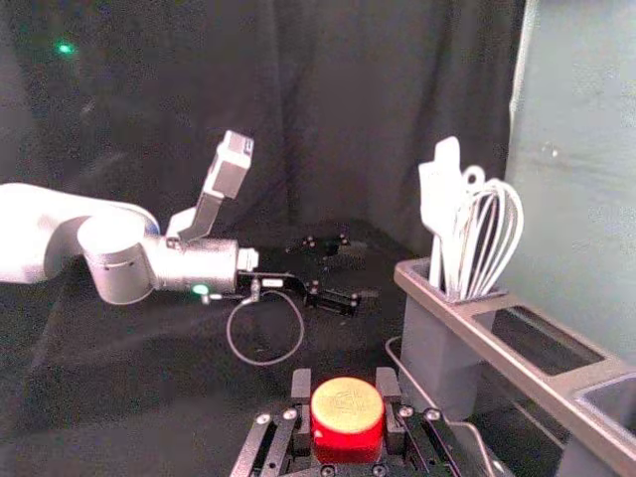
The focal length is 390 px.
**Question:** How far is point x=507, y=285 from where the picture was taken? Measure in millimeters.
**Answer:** It's roughly 930 millimeters from the lens.

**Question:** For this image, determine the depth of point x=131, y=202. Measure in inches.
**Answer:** About 30.8 inches from the camera.

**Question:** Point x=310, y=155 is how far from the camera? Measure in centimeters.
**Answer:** It's about 84.2 centimeters away.

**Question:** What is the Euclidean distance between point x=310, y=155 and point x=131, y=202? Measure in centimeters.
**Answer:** About 37.8 centimeters apart.

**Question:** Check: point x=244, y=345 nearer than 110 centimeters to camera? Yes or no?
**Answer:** yes

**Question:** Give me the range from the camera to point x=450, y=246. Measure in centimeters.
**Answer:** Roughly 29.2 centimeters.

